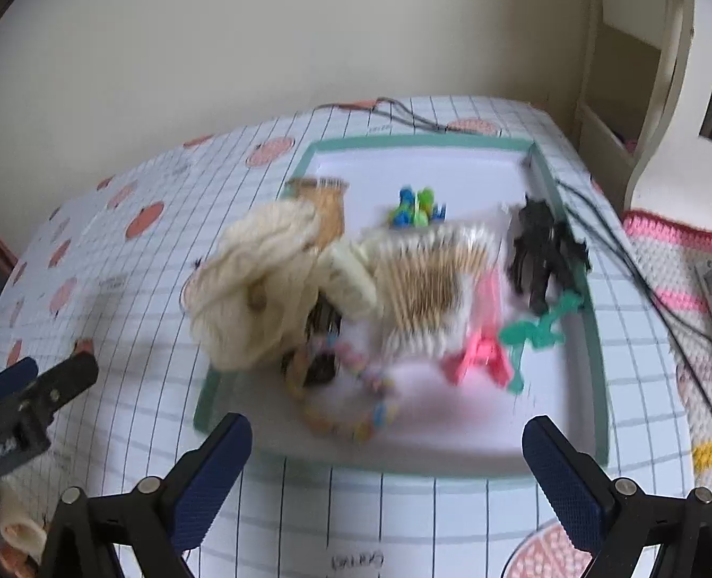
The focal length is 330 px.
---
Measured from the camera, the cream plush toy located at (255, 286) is 182 mm away.
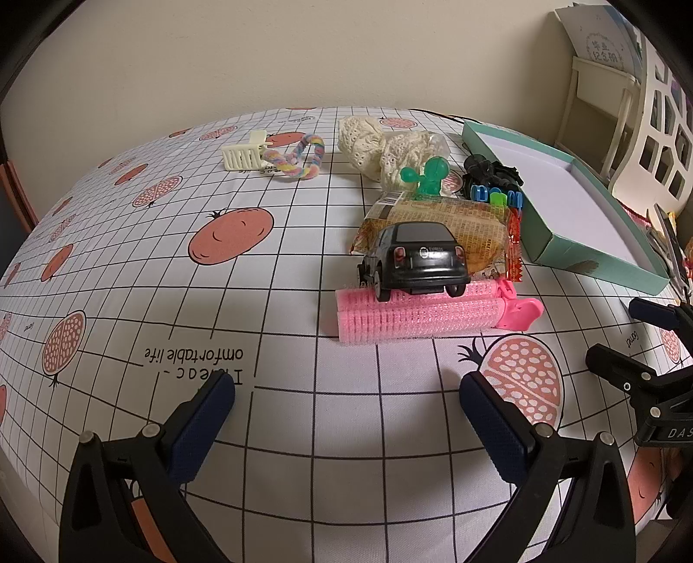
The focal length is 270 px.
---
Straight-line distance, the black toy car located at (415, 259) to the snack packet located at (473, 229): 65 mm.
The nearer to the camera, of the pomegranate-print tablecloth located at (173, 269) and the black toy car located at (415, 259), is the black toy car.
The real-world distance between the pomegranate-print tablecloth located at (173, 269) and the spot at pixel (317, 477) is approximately 163 mm.
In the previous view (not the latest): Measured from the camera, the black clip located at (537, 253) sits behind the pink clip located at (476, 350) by 31 mm.
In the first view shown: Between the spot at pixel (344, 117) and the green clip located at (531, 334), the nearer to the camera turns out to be the green clip located at (531, 334).
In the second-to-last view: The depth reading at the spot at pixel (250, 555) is 138 mm.
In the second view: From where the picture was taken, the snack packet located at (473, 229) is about 124 mm away.
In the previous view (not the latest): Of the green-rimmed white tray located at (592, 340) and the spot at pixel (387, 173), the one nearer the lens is the green-rimmed white tray located at (592, 340).
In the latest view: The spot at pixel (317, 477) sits 89 mm from the camera.
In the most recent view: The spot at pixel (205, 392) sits 85 mm from the camera.
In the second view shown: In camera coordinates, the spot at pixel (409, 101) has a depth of 446 mm.
